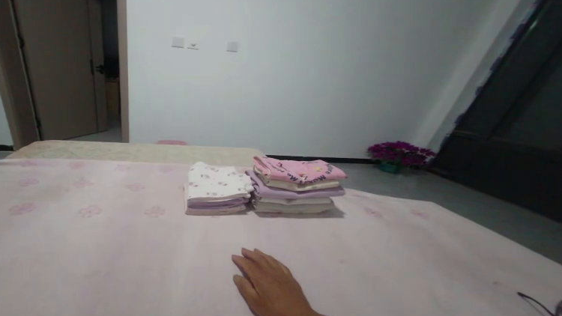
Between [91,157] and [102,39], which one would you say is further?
[102,39]

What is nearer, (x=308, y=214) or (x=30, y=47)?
(x=308, y=214)

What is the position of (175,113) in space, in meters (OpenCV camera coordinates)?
(-0.870, -0.496, 1.790)

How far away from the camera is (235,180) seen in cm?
60.5

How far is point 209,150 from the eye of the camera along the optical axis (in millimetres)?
1020

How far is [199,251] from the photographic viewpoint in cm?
43.8

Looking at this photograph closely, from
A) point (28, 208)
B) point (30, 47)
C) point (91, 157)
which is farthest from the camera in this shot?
point (30, 47)

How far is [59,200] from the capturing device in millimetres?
452

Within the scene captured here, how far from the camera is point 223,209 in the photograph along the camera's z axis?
56.5 centimetres

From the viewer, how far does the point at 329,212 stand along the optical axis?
70.4cm

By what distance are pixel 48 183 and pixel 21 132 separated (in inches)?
69.61

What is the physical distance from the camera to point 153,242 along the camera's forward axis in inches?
16.63

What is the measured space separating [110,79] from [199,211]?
260.6cm

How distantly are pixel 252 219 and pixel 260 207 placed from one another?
0.044 metres

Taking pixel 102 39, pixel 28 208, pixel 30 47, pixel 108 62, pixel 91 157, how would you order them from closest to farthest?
pixel 28 208, pixel 91 157, pixel 30 47, pixel 102 39, pixel 108 62

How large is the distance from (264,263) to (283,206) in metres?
0.220

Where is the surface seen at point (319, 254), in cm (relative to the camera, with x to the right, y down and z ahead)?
(6.6, 25.3, 52.2)

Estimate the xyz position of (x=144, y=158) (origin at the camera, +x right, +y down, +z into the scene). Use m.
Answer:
(-0.512, 0.007, 0.790)

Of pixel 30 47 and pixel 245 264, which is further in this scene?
pixel 30 47

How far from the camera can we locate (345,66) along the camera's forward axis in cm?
199.5

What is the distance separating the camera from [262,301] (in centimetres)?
35.6

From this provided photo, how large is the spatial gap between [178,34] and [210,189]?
156.4 cm

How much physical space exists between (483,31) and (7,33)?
3.189 m
